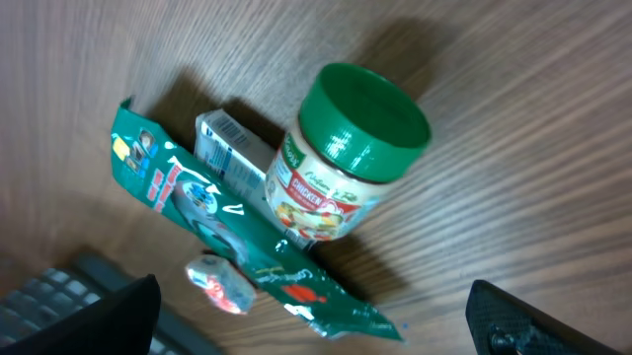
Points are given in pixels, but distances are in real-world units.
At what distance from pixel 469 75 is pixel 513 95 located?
0.083 feet

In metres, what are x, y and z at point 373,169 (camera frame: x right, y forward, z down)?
(0.028, 0.146, -0.003)

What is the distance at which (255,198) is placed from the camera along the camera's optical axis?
0.240m

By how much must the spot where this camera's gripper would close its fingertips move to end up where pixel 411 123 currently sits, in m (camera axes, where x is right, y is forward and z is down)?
(0.047, 0.057, -0.060)

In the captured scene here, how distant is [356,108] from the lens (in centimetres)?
14.1

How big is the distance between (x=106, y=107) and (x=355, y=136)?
26.5 centimetres

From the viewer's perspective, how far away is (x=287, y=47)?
19.9 centimetres

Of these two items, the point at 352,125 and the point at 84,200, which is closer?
the point at 352,125

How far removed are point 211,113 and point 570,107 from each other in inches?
8.39

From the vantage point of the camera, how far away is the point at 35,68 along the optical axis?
29.7 centimetres

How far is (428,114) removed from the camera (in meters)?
0.191

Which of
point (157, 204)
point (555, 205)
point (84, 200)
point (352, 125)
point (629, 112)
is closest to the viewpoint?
point (352, 125)

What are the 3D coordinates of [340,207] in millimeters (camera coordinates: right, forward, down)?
(14, 165, 16)

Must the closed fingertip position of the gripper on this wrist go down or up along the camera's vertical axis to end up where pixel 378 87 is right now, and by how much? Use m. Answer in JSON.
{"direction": "up", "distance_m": 0.079}

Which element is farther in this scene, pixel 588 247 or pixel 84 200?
pixel 84 200

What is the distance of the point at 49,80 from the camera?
0.300 meters

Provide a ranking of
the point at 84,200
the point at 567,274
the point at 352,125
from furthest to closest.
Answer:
the point at 84,200
the point at 567,274
the point at 352,125

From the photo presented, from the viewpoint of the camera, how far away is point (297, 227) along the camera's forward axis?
18.7 centimetres

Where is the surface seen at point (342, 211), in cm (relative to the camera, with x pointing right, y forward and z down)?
(1.5, 16.7, 1.8)

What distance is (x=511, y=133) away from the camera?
0.592 feet

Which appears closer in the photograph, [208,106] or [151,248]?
[208,106]

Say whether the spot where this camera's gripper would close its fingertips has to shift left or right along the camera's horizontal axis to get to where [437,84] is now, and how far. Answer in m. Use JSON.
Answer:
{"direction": "right", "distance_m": 0.070}

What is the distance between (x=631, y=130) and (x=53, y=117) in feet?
1.527

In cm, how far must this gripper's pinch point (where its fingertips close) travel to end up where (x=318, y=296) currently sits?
21.4

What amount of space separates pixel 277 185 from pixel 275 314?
0.903ft

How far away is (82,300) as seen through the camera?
0.452m

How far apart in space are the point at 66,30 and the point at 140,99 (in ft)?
0.250
